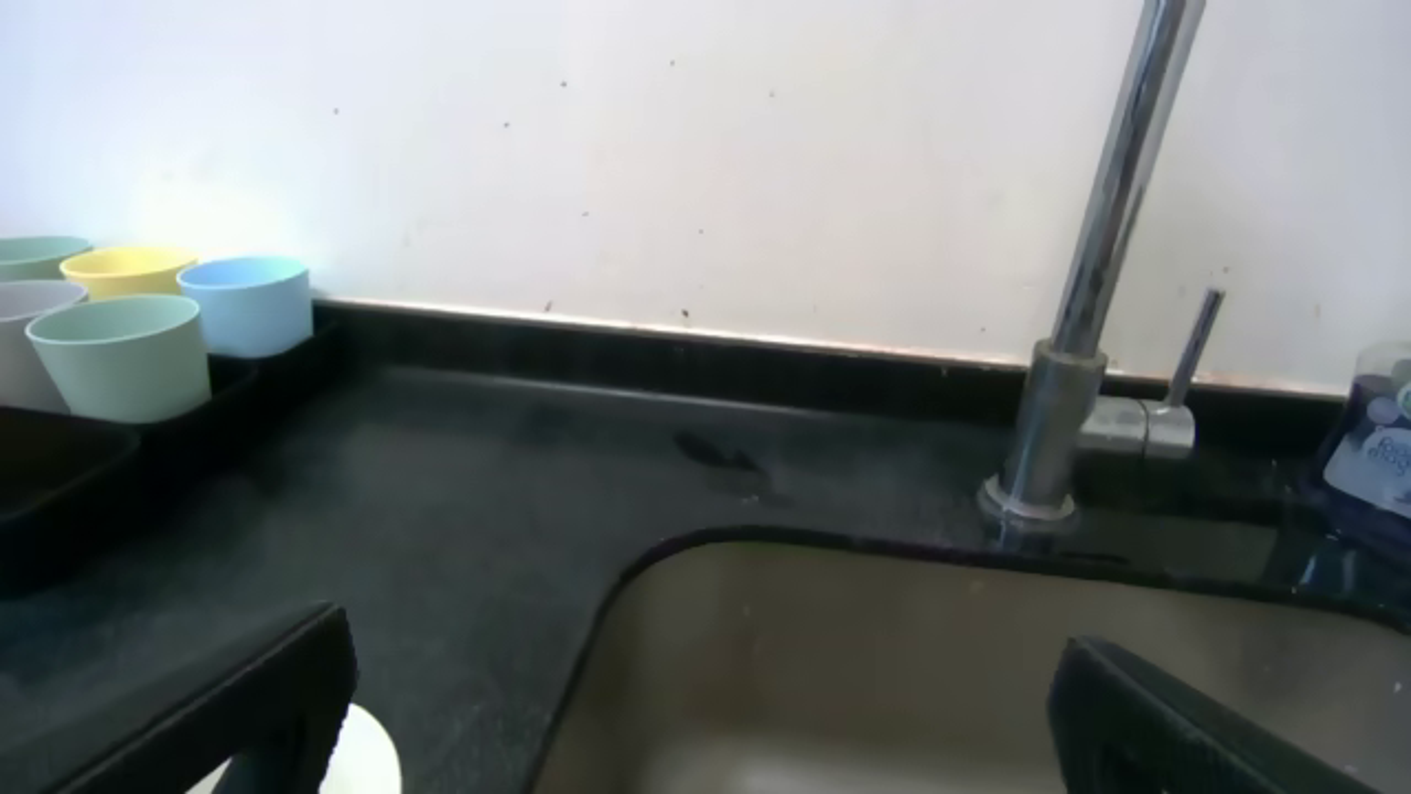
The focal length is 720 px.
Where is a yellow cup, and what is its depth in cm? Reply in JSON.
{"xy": [135, 267], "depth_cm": 51.2}
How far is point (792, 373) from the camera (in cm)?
50.5
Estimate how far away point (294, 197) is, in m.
0.518
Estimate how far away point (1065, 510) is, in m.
0.409
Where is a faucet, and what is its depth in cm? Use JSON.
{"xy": [1070, 422], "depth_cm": 38.5}
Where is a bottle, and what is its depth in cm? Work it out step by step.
Location: (1359, 473)
Edges: (1360, 356), (1360, 539)
Span in pixels = 539 - 356 = 183 px
Physical span ~ 10.8 cm
Distance = focal length * physical span / span in pixels = 720 * 10.8 / 183 = 42.5 cm
